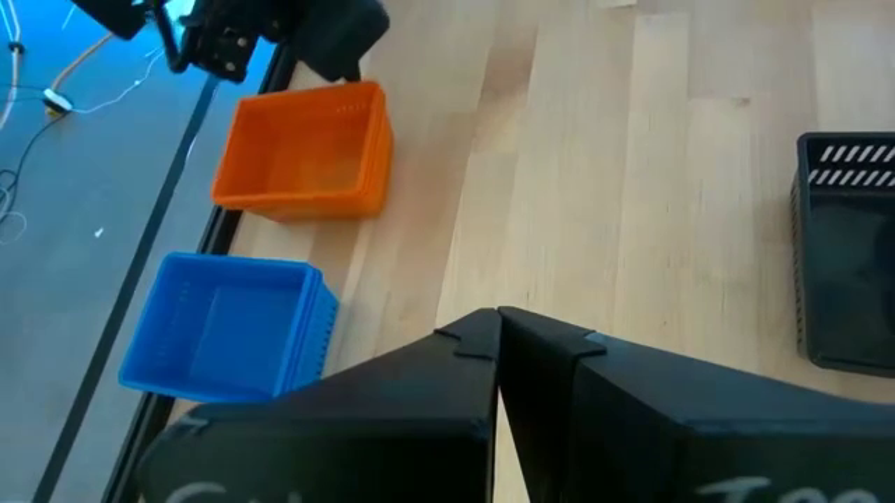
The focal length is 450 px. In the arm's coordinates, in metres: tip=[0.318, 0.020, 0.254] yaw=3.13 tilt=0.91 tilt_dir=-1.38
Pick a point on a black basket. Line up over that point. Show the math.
Black basket: at (843, 186)
Spot straight below the gripper: (552, 458)
Gap right in the picture: about 0.233 m
Gap up in the picture: about 0.174 m
Picture right, in the arm's axes = (cos(yaw), sin(yaw)) = (cos(3.13), sin(3.13)) = (-1.000, 0.012)
Picture up, in the arm's axes = (-sin(yaw), cos(yaw)) = (-0.012, -1.000)
Move = gap right * picture right + gap up * picture up = 0.233 * (-1.000, 0.012) + 0.174 * (-0.012, -1.000) = (-0.235, -0.171) m
New position = tip + move = (0.318, 0.020) + (-0.235, -0.171) = (0.083, -0.151) m
Length of the move = sqrt((-0.235)^2 + (-0.171)^2) = 0.291 m
Lined up to begin with (within 0.02 m)? 0.291 >= 0.02, so no
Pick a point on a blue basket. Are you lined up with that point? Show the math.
Blue basket: at (231, 340)
Spot straight below the gripper: (552, 458)
Gap right in the picture: about -0.275 m
Gap up in the picture: about 0.103 m
Picture right, in the arm's axes = (cos(yaw), sin(yaw)) = (cos(3.13), sin(3.13)) = (-1.000, 0.012)
Picture up, in the arm's axes = (-sin(yaw), cos(yaw)) = (-0.012, -1.000)
Move = gap right * picture right + gap up * picture up = -0.275 * (-1.000, 0.012) + 0.103 * (-0.012, -1.000) = (0.274, -0.106) m
New position = tip + move = (0.318, 0.020) + (0.274, -0.106) = (0.592, -0.086) m
Length of the move = sqrt(0.274^2 + (-0.106)^2) = 0.294 m
Lined up (within 0.02 m)? 0.294 >= 0.02, so no
